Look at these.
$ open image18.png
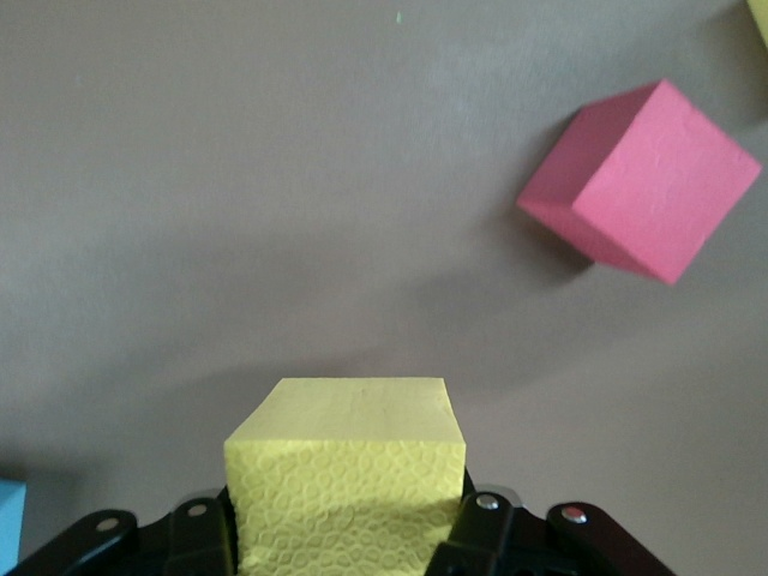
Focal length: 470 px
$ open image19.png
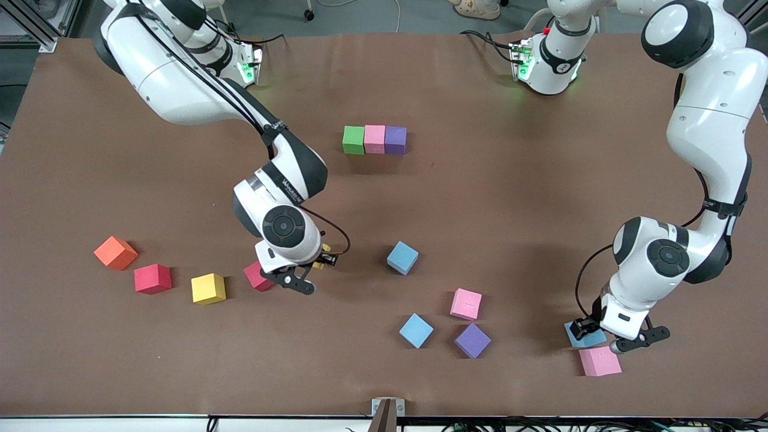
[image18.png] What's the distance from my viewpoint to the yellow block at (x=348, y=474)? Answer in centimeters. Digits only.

11.3

